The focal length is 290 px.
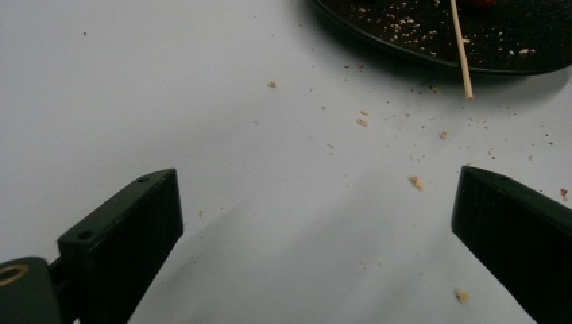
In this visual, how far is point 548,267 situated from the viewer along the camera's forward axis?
0.208 feet

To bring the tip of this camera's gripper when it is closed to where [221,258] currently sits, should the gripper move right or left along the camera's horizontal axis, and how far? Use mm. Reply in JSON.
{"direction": "left", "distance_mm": 34}

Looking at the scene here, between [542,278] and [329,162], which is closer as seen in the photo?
[542,278]

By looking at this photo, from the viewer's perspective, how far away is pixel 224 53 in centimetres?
17.9

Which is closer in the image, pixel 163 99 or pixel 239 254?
pixel 239 254

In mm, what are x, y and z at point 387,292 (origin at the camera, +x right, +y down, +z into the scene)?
(38, 49, 110)

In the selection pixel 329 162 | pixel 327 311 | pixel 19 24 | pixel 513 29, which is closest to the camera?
pixel 327 311

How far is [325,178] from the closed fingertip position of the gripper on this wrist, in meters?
0.02

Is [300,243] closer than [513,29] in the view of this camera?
Yes

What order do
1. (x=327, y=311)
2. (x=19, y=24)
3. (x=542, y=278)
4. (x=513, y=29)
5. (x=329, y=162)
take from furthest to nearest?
1. (x=513, y=29)
2. (x=19, y=24)
3. (x=329, y=162)
4. (x=327, y=311)
5. (x=542, y=278)

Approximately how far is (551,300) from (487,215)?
22mm

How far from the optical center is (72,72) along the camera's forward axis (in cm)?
16.1

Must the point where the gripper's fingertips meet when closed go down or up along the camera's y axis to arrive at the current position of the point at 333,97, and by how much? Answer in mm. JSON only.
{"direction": "up", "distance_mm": 44}

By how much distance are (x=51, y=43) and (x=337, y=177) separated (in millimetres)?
184

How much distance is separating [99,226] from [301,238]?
3.00 inches

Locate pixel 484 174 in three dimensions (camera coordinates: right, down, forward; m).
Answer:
(0.058, 0.004, 0.084)

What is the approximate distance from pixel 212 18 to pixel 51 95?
0.11 metres

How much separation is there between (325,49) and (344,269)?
5.41 inches

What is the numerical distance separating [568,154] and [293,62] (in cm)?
15.9

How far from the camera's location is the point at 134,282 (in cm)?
6.8

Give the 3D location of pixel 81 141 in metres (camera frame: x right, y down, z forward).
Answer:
(-0.096, -0.010, 0.137)

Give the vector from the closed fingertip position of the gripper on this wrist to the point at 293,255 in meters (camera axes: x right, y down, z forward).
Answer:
(-0.007, 0.029, 0.002)

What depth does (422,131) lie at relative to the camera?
0.16 meters

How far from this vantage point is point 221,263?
0.366 feet

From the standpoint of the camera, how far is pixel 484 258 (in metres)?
0.08

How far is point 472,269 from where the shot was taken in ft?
0.39

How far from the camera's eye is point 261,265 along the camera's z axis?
4.42 inches
